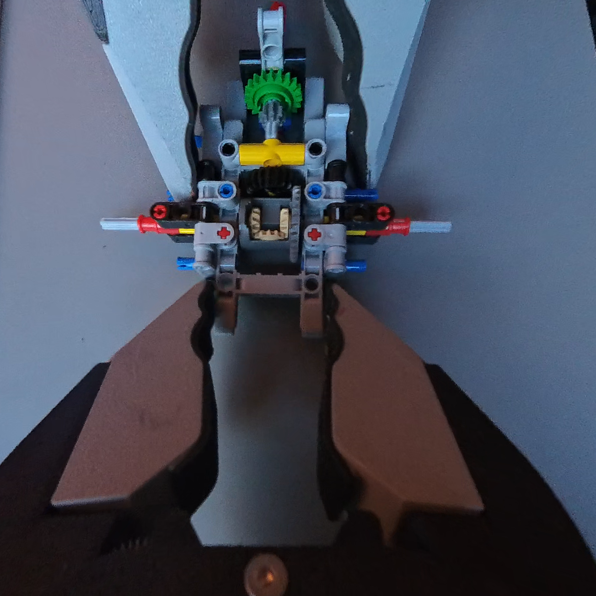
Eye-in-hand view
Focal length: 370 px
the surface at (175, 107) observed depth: 12.0 cm
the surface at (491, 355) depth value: 15.8 cm
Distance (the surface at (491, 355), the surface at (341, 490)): 11.3 cm
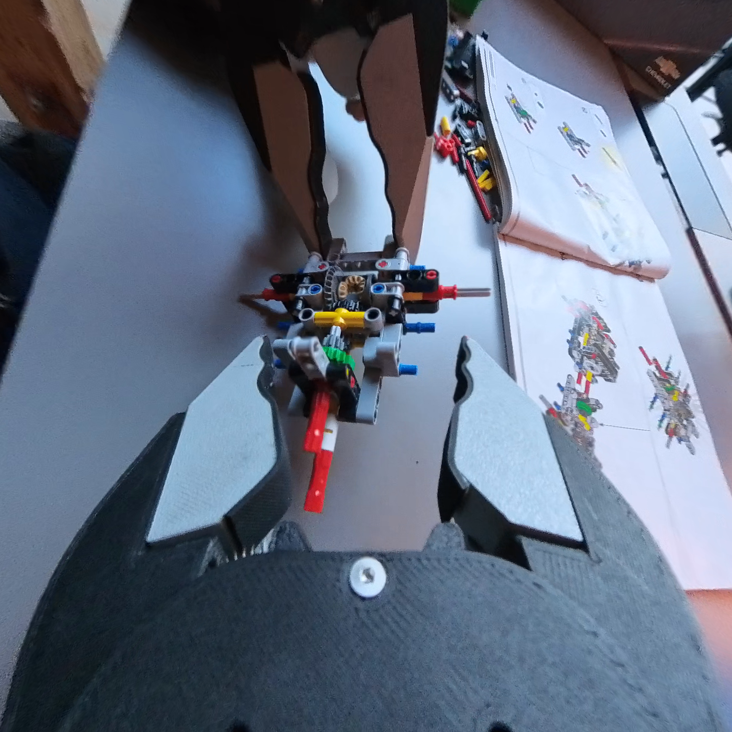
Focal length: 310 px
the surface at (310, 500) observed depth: 12.2 cm
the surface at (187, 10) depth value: 23.5 cm
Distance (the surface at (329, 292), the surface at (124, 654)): 13.7 cm
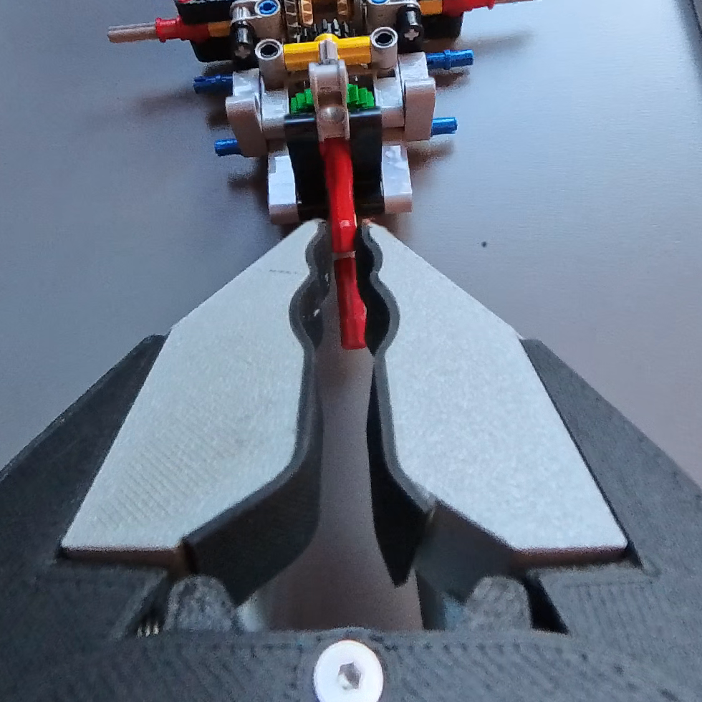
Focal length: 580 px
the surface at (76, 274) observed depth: 17.6 cm
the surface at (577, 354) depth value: 15.4 cm
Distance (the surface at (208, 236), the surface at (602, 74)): 13.2 cm
